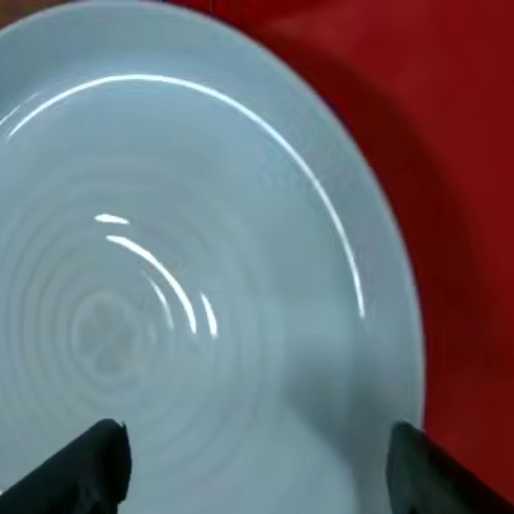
fingertips to the red tray at x=490, y=112 ... right: 2.2 inches, up: 2.3 inches, forward: 1.8 inches
the plate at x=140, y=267 position wrt fingertips ... left: 1.3 inches, up: 0.5 inches, forward: 2.2 inches
